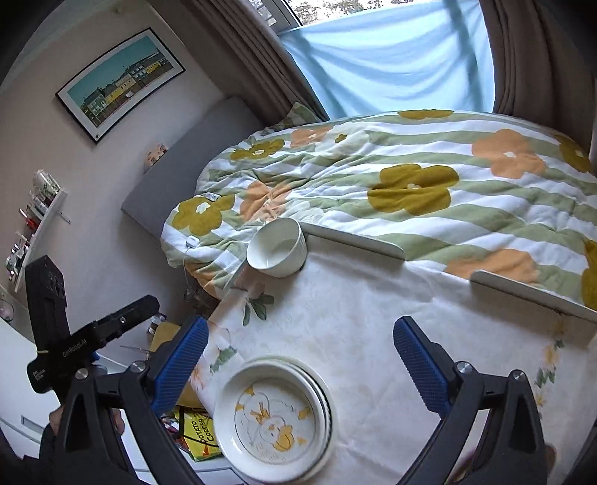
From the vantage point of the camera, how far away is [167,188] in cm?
109.7

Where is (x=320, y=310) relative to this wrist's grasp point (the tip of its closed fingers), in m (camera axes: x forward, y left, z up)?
(0.220, -0.032, -0.050)

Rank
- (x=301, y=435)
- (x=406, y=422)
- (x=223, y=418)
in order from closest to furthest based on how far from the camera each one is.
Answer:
(x=406, y=422) → (x=301, y=435) → (x=223, y=418)

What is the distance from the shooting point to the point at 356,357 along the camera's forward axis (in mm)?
280

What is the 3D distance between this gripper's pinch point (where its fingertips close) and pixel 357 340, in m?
0.199

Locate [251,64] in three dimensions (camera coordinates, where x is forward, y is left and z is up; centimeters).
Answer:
(107.1, 30.6, 122.7)

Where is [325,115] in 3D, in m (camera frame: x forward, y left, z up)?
(1.377, -0.184, 0.971)

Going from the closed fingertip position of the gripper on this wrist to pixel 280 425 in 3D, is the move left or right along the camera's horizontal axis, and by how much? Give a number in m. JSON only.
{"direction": "left", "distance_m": 0.027}

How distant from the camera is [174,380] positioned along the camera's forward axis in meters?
0.075

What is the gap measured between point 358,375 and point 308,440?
0.109m

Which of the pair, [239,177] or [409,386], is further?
[239,177]

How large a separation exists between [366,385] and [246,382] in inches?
6.84

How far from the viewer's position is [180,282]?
135.9 centimetres

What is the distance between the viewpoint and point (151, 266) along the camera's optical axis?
3.945ft

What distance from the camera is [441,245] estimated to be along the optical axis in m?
0.480

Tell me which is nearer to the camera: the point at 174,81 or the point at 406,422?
the point at 406,422

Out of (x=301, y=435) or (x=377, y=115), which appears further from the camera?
(x=377, y=115)

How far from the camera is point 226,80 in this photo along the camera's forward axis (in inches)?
47.75

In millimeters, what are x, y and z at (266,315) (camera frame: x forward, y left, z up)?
(394, 58, -106)

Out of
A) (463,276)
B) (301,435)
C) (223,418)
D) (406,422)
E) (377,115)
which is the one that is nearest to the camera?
(406,422)

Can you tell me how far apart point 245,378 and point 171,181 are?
1196mm

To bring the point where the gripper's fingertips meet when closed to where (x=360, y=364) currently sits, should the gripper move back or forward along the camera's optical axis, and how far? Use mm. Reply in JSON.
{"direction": "forward", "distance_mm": 142}

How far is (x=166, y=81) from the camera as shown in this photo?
3.214 ft

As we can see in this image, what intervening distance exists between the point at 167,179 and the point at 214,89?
2.577 ft

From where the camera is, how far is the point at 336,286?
14.20 inches

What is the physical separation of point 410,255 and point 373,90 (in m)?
1.145

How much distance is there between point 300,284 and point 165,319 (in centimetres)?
130.0
